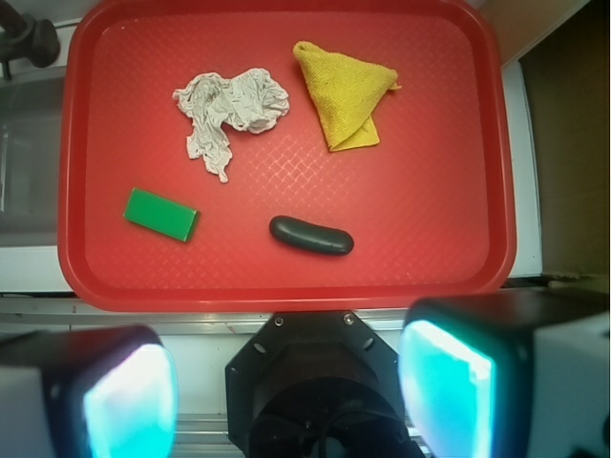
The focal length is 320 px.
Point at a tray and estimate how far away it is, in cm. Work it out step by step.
Location: (458, 190)
Opposite edges: (61, 156), (509, 156)
Size in the image = 509 − 61 = 448 px
Physical size ≈ 40.8 cm
Distance = focal length × physical size ÷ size in the image = 320 × 40.8 ÷ 448 = 29.1 cm
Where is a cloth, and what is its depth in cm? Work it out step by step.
Location: (343, 92)
Opposite edges: (325, 137), (350, 57)
Size in the image = √((350 − 325)² + (137 − 57)²) = 84 px
Physical size ≈ 6.9 cm
Distance = focal length × physical size ÷ size in the image = 320 × 6.9 ÷ 84 = 26.3 cm
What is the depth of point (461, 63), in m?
0.292
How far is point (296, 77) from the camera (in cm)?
28.7
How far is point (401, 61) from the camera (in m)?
0.291
